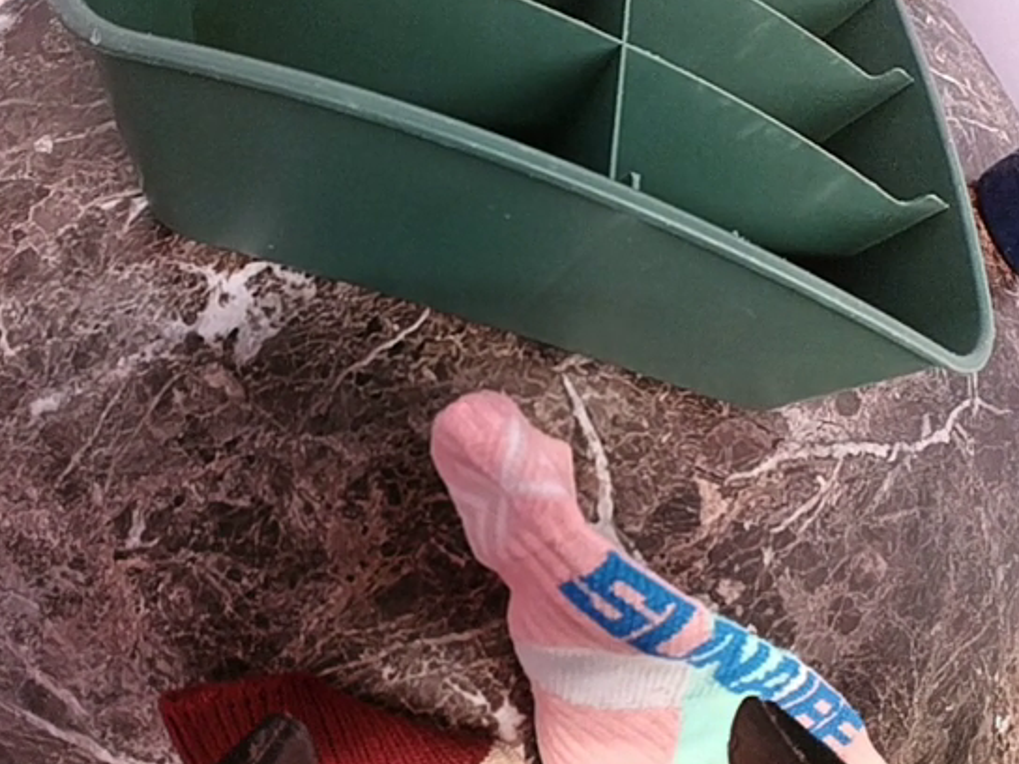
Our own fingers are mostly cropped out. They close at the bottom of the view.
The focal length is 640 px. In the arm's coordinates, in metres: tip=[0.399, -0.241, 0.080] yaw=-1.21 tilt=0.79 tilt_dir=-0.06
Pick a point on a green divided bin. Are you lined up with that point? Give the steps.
Green divided bin: at (671, 167)
Going straight down, the gripper lands at: (425, 690)
Error right in the image ≈ 0.058 m
Error up in the image ≈ 0.140 m
Image right, in the arm's axes = (cos(yaw), sin(yaw)) = (cos(-1.21), sin(-1.21)) = (0.353, -0.936)
Image up, in the arm's axes = (-sin(yaw), cos(yaw)) = (0.936, 0.353)
Move = error right * image right + error up * image up = 0.058 * (0.353, -0.936) + 0.140 * (0.936, 0.353) = (0.152, -0.005) m
New position = tip + move = (0.399, -0.241) + (0.152, -0.005) = (0.551, -0.246) m
Length of the move = sqrt(0.152^2 + (-0.005)^2) = 0.152 m
Lined up (within 0.02 m)? 0.152 >= 0.02, so no
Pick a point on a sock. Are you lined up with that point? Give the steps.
Sock: at (643, 675)
Going straight down, the gripper lands at: (425, 690)
Error right in the image ≈ 0.026 m
Error up in the image ≈ 0.008 m
Image right, in the arm's axes = (cos(yaw), sin(yaw)) = (cos(-1.21), sin(-1.21)) = (0.353, -0.936)
Image up, in the arm's axes = (-sin(yaw), cos(yaw)) = (0.936, 0.353)
Move = error right * image right + error up * image up = 0.026 * (0.353, -0.936) + 0.008 * (0.936, 0.353) = (0.017, -0.022) m
New position = tip + move = (0.399, -0.241) + (0.017, -0.022) = (0.416, -0.263) m
Length of the move = sqrt(0.017^2 + (-0.022)^2) = 0.028 m
Lined up (within 0.02 m)? 0.028 >= 0.02, so no
